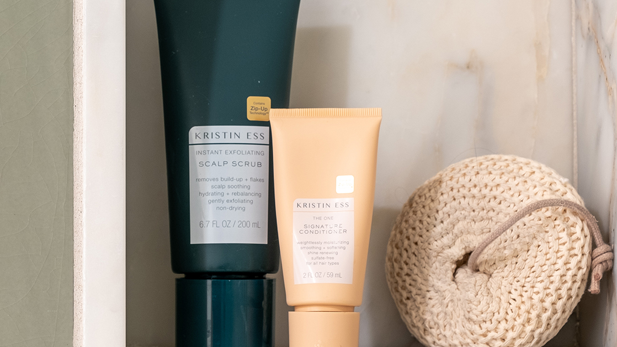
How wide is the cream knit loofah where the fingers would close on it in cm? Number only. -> 10.6
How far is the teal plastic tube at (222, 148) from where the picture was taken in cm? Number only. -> 78.6
